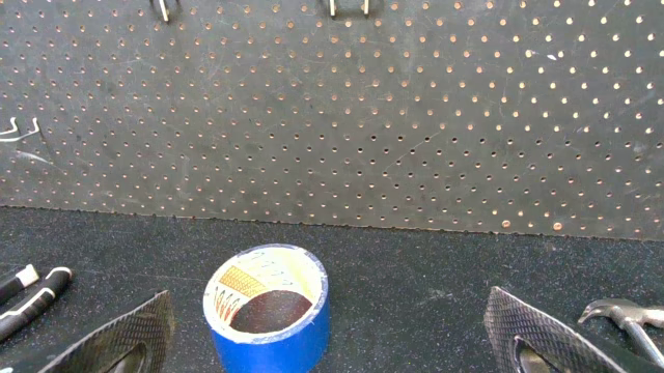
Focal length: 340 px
**Which direction would be a mistaken instruction for sliding from the hammer @ (625, 318) over to the tape @ (268, 310) in this image, left or right?
[A] right [B] left**
A

**If the arm slides the hammer @ (625, 318) to the right in the image, does that move it away from or toward the tape @ (268, 310)?
[A] away from [B] toward**
A

